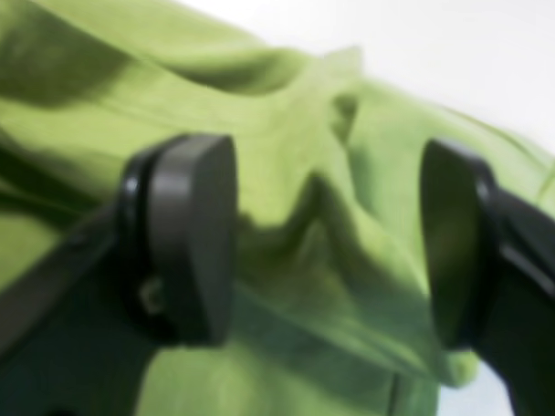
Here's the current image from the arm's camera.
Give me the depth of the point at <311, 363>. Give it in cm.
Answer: 16.1cm
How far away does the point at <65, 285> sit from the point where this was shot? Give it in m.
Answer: 0.073m
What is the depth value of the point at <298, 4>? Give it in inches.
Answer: 7.8in
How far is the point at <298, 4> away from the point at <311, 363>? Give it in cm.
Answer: 13.6cm
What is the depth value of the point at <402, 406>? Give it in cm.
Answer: 16.1cm
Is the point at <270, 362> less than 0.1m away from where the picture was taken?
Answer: No
